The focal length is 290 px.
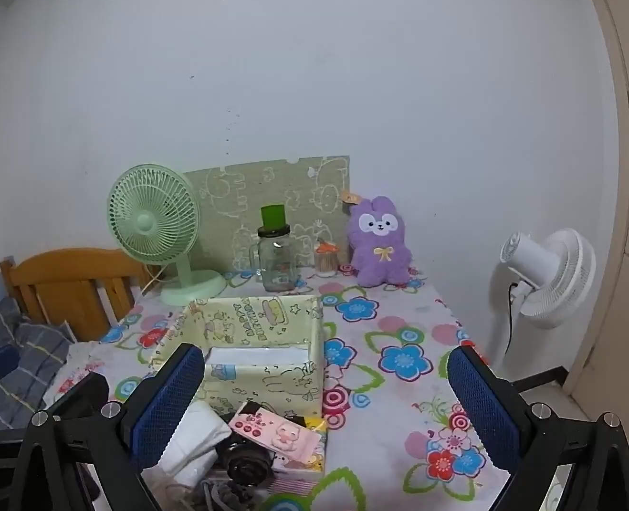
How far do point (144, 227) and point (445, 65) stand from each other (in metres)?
0.805

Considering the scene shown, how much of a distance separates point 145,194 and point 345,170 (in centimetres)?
46.2

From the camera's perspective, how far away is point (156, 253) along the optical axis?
0.543 metres

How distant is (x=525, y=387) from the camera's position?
1.003 meters

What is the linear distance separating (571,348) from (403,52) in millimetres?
1385

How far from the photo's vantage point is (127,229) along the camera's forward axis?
0.513 metres

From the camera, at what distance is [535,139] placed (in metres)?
0.648

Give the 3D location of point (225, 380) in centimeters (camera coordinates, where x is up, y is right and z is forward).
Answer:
(-13.1, -9.5, 28.2)

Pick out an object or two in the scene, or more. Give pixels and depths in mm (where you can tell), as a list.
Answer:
- white fan (551, 275): 570 mm
- yellow cartoon-print fabric box (260, 365)
- pink printed packet (275, 432): 260 mm
- folded white cloth (193, 442): 225 mm

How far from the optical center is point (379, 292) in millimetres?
608

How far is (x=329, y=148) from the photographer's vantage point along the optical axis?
684 millimetres

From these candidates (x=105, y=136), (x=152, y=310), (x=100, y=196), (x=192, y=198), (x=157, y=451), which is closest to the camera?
(x=157, y=451)

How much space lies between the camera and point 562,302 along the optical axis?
506 mm

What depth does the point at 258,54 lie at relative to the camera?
23.45 inches

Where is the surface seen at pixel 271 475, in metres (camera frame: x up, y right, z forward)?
(-0.225, -0.047, 0.238)

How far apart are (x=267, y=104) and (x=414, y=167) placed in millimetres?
398

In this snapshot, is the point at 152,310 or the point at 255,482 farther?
the point at 152,310

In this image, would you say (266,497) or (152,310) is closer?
(266,497)
